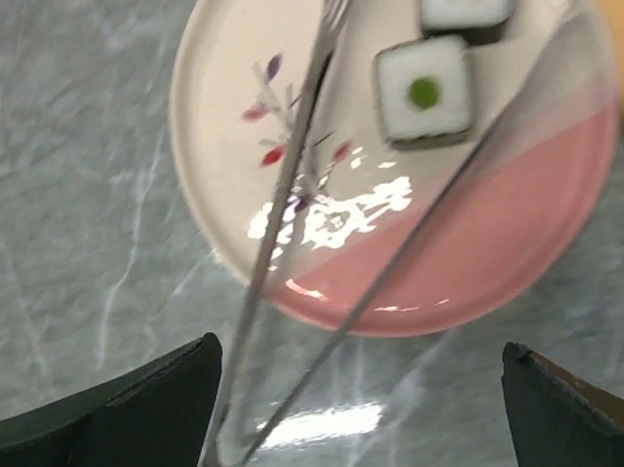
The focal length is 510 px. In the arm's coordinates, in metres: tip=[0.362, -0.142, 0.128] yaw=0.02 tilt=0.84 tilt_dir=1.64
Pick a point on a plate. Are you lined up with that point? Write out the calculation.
Plate: pixel (486, 237)
Going straight down, the gripper lands at: (381, 319)
Error right in the picture ≈ 0.050 m
Error up in the picture ≈ 0.040 m
Picture right, in the arm's axes = (cos(yaw), sin(yaw)) = (cos(0.02), sin(0.02)) = (1.000, 0.020)
Picture up, in the arm's axes = (-sin(yaw), cos(yaw)) = (-0.020, 1.000)
Move = error right × picture right + error up × picture up = 0.050 × (1.000, 0.020) + 0.040 × (-0.020, 1.000) = (0.049, 0.041) m
Target = tip + move = (0.362, -0.142) + (0.049, 0.041) = (0.411, -0.101) m
Length of the move = √(0.049² + 0.041²) = 0.064 m
Lined up (within 0.02 m)? 0.064 ≥ 0.02, so no
